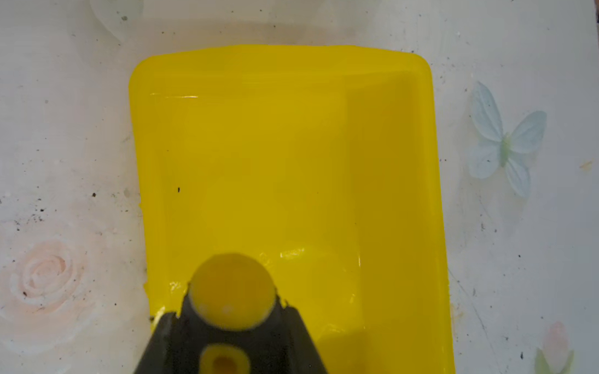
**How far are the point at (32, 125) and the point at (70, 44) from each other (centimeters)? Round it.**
5 cm

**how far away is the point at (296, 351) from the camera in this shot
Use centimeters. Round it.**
7 cm

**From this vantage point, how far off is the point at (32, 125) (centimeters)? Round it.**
19 cm

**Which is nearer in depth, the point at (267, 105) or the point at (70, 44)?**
The point at (70, 44)

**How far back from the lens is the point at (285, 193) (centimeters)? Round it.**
28 cm

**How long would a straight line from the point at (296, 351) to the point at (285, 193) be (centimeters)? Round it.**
21 cm

